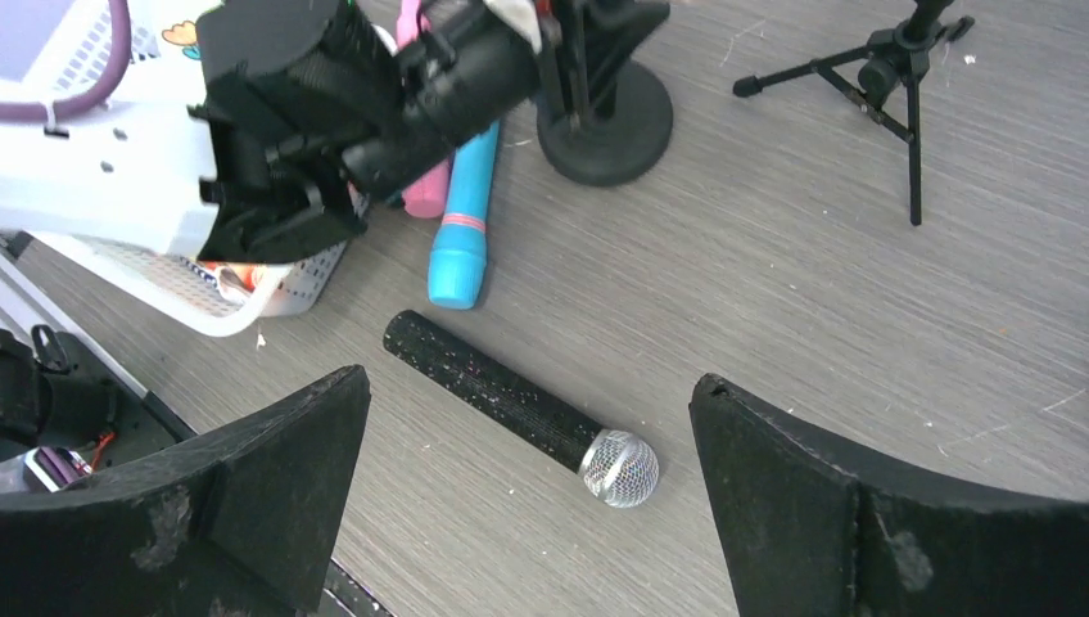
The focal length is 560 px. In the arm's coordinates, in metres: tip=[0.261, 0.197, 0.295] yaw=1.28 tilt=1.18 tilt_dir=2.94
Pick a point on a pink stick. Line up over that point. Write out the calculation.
Pink stick: at (430, 193)
Where the gripper would land: (607, 442)
Gap right in the picture ≈ -0.137 m
Gap up in the picture ≈ 0.201 m
Picture right, in the arm's axes = (cos(yaw), sin(yaw)) = (cos(1.28), sin(1.28)) = (0.287, 0.958)
Picture up, in the arm's axes = (-sin(yaw), cos(yaw)) = (-0.958, 0.287)
Move = gap right * picture right + gap up * picture up = -0.137 * (0.287, 0.958) + 0.201 * (-0.958, 0.287) = (-0.232, -0.074) m
New position = tip + move = (0.261, 0.197) + (-0.232, -0.074) = (0.029, 0.123) m
Length of the move = sqrt((-0.232)^2 + (-0.074)^2) = 0.244 m
Lined up already (within 0.02 m)? 0.244 >= 0.02, so no
